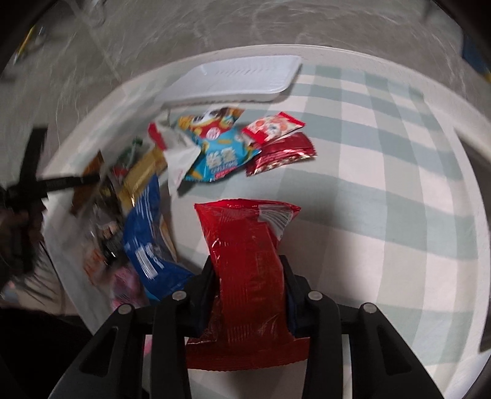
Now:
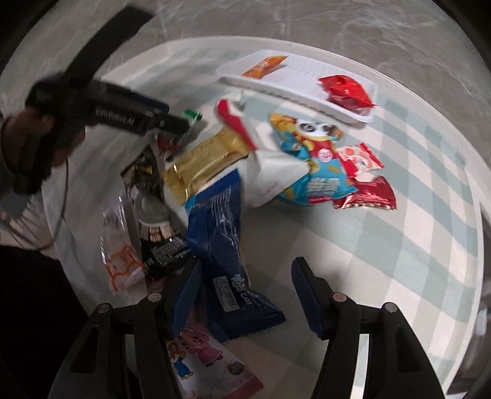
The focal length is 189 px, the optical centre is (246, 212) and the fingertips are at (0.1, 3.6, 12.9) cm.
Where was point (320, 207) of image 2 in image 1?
[234, 178]
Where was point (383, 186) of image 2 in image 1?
[295, 139]
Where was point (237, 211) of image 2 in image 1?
[156, 201]
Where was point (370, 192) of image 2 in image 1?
[277, 148]
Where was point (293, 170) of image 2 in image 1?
[190, 156]
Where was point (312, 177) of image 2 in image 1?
[207, 155]
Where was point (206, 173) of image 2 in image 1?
[144, 182]
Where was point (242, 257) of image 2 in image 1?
[164, 235]
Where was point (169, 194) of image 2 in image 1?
[124, 207]
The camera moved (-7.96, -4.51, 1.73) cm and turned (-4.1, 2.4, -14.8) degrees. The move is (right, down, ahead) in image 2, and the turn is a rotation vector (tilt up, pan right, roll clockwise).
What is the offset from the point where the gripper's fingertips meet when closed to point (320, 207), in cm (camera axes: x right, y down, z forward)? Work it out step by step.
In image 1: (234, 178)
Lens distortion: small
With the camera's turn undone = (234, 178) rotated by (4.1, -2.4, 14.8) degrees = (237, 161)
Shift in x = 237 - 320 = -83 px
Pixels from centre = 237 - 246 = -9 px
Depth = (focal length * move right - pixels from centre * move ahead) / shift = (189 * (-7.96) - (-9) * 1.73) / (-83) = (-1504.44 - (-15.57)) / (-83) = -1488.87 / (-83) = 17.9 cm
Right of the camera ~ 7.4 cm
Down from the camera ~ -0.5 cm
From the fingertips = (right, down, depth) - fingertips = (7.4, -0.5, 17.9) - (0.1, 3.6, 12.9) = (7.3, -4.1, 5.0) cm
Between the fingers? no
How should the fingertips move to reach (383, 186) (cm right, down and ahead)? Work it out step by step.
In image 1: (295, 139)
Lens distortion: too large to triangulate
Estimated depth ~ 15.3 cm
Right of the camera ~ 13.8 cm
Down from the camera ~ -2.6 cm
From the fingertips = (right, down, depth) - fingertips = (13.8, -2.6, 15.3) - (0.1, 3.6, 12.9) = (13.7, -6.2, 2.4) cm
Between the fingers? no
